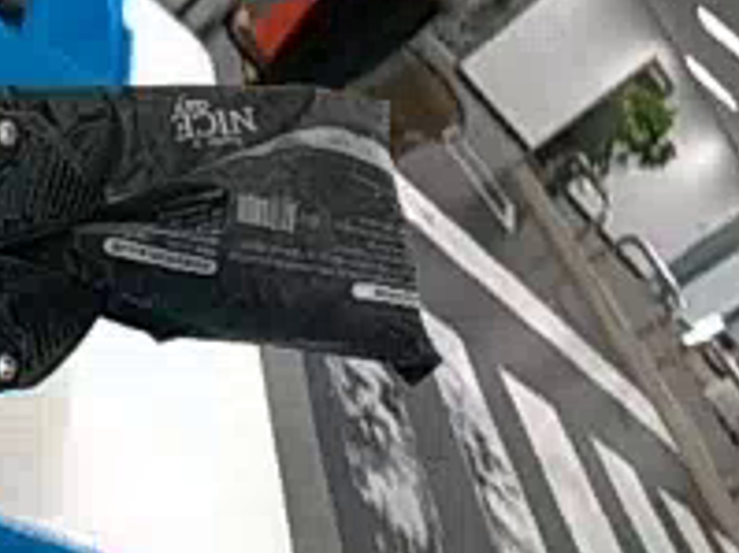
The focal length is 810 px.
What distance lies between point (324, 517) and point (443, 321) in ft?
6.131

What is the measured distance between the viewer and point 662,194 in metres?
7.336

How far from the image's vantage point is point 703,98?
709.9 cm

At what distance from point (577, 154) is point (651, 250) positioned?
3.679 feet

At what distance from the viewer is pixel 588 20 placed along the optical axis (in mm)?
7151

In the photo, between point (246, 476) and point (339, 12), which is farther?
point (339, 12)

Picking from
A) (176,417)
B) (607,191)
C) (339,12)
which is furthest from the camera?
(607,191)

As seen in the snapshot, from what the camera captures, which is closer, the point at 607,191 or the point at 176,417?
the point at 176,417

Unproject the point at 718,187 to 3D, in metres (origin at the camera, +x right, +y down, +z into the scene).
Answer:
(3.120, -0.805, 7.224)

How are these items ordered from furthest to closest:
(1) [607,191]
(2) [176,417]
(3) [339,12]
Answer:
1. (1) [607,191]
2. (3) [339,12]
3. (2) [176,417]

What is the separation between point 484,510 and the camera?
277.9 centimetres

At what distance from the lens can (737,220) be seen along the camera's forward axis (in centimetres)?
726.2

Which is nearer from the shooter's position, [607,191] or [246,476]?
[246,476]

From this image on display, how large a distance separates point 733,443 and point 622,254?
1878 millimetres

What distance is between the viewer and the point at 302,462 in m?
2.058

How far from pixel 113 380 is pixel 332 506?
5.476ft

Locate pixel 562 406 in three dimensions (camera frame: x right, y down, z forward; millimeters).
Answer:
(1069, 719, 4530)

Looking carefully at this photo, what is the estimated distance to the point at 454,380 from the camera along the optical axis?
3356 mm

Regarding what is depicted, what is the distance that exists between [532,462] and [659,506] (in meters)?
1.765

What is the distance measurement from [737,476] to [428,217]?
385.2cm

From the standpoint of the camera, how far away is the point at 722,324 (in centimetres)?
734.6

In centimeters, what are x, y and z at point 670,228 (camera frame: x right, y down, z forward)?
(274.1, -44.8, 738.8)

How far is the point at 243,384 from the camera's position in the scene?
1.831 feet
